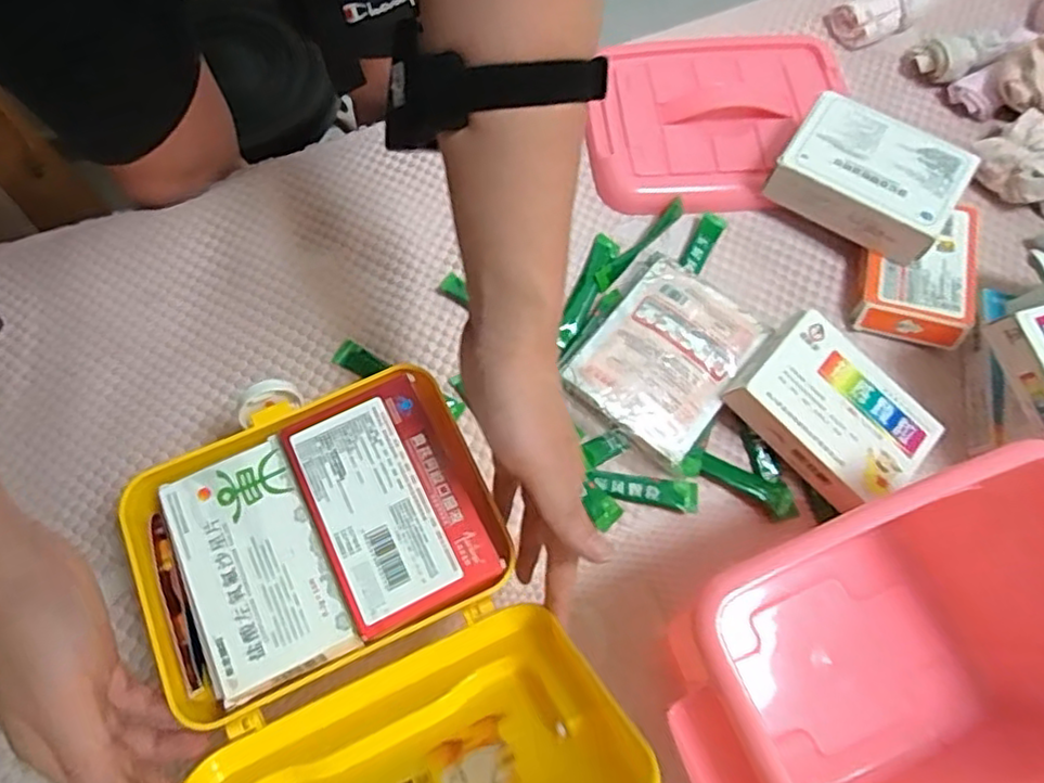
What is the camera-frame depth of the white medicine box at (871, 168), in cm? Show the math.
Edge pixels: (791, 136), (951, 215)
True span across the view ≈ 15.6 cm
Span in pixels = √((951 - 791)² + (215 - 136)²) = 178 px
Focal length ≈ 690 px
Distance from the camera = focal length × true span / span in pixels = 690 × 15.6 / 178 = 60.5 cm
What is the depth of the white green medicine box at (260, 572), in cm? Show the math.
Edge pixels: (203, 467), (288, 680)
True span across the view ≈ 13.9 cm
Span in pixels = √((288 - 203)² + (680 - 467)²) = 229 px
Distance from the camera = focal length × true span / span in pixels = 690 × 13.9 / 229 = 41.9 cm
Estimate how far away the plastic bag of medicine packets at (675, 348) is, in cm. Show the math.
Edge pixels: (712, 286), (608, 425)
True span across the view ≈ 14.7 cm
Span in pixels = √((712 - 608)² + (425 - 286)²) = 174 px
Distance from the camera = focal length × true span / span in pixels = 690 × 14.7 / 174 = 58.3 cm
